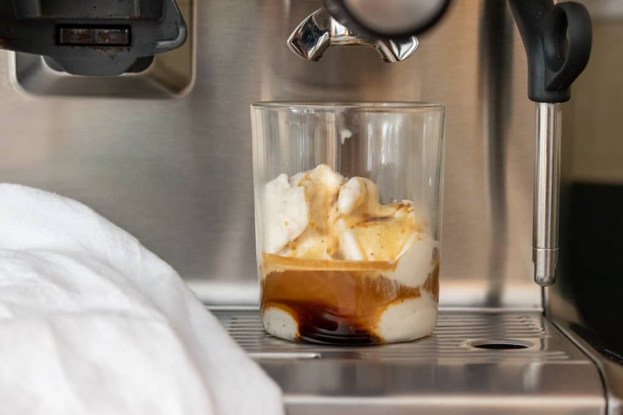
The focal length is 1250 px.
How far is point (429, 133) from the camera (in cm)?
50.9
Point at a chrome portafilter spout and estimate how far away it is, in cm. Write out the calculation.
Location: (342, 35)
Edges: (292, 33), (416, 48)
Apparent span = √((416 − 292)² + (48 − 33)²) = 125 px
Physical span ≈ 5.0 cm
Distance = focal length × physical span / apparent span = 1250 × 5.0 / 125 = 50.0 cm
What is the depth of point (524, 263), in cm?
57.4
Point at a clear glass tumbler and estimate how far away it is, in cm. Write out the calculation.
Location: (348, 219)
Edges: (344, 104), (352, 342)
Apparent span = √((352 − 344)² + (342 − 104)²) = 238 px
Physical span ≈ 9.6 cm
Distance = focal length × physical span / apparent span = 1250 × 9.6 / 238 = 50.4 cm
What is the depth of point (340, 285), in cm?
49.6
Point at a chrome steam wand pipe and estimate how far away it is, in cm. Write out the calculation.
Location: (546, 193)
Edges: (544, 285), (548, 102)
Apparent span = √((548 − 544)² + (285 − 102)²) = 183 px
Physical span ≈ 7.2 cm
Distance = focal length × physical span / apparent span = 1250 × 7.2 / 183 = 49.2 cm
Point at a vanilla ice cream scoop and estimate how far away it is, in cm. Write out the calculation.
Location: (334, 219)
Edges: (264, 208), (418, 231)
Apparent span = √((418 − 264)² + (231 − 208)²) = 156 px
Physical span ≈ 6.2 cm
Distance = focal length × physical span / apparent span = 1250 × 6.2 / 156 = 49.7 cm
